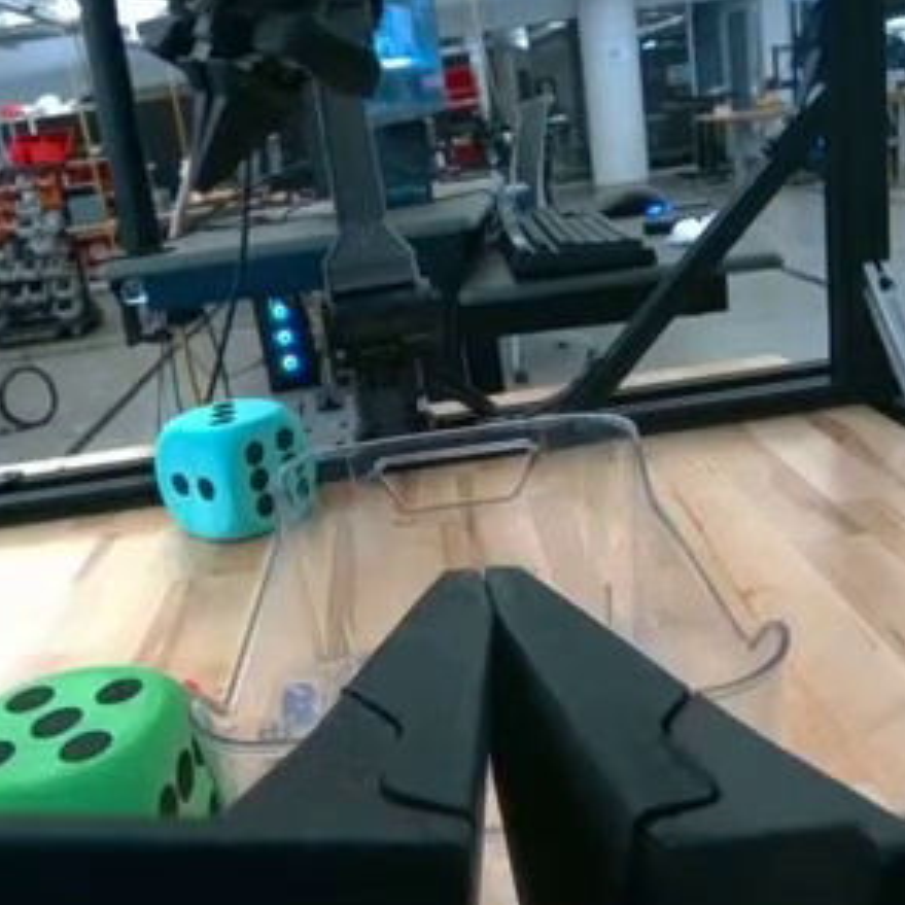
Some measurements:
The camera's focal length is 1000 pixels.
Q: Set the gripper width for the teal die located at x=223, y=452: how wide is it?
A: Approx. 9.0 centimeters.
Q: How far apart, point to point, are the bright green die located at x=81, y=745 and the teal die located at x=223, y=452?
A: Approx. 35.5 centimeters.
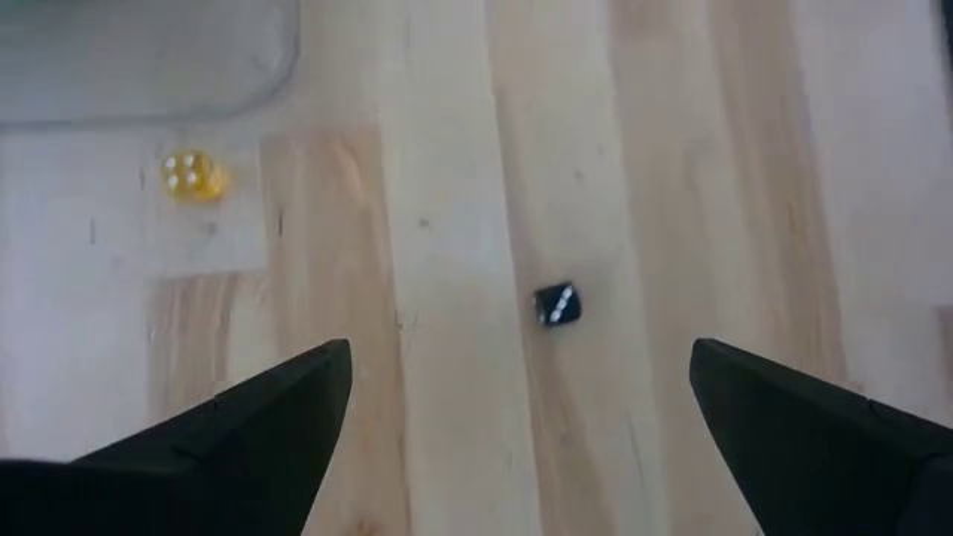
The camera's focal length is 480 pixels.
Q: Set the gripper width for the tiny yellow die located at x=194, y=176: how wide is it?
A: Approx. 2.1 centimeters.
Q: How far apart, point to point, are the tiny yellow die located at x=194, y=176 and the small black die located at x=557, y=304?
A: Approx. 13.3 centimeters.
